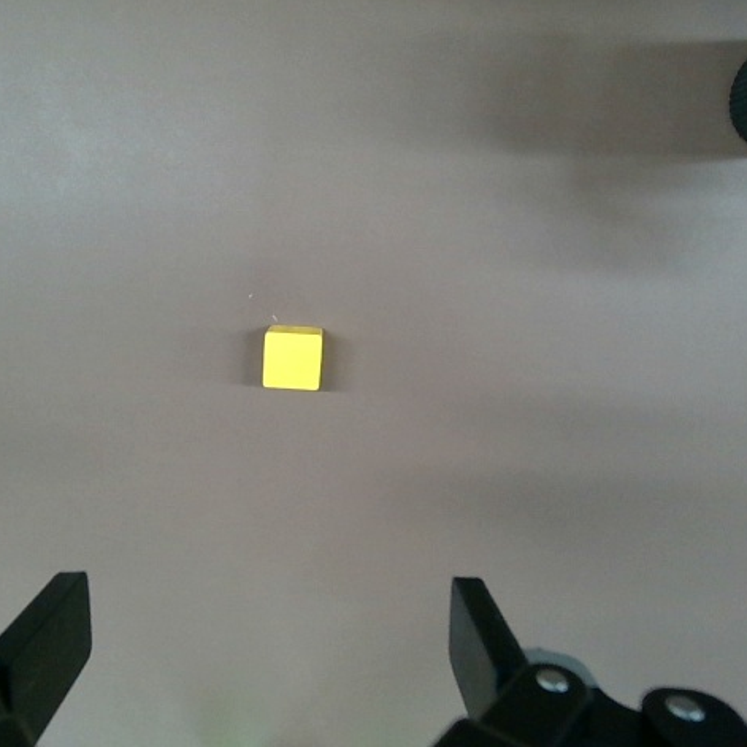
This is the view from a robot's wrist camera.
fingers to the yellow block @ (x=292, y=349) how far
Use metres. Answer: 0.375 meters
